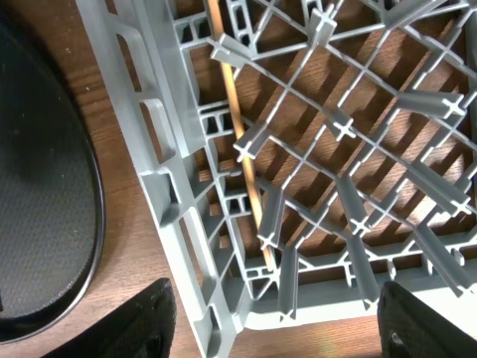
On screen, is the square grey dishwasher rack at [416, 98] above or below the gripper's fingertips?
above
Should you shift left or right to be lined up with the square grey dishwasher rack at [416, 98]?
right
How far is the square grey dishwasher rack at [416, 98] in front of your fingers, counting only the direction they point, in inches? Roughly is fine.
5 in
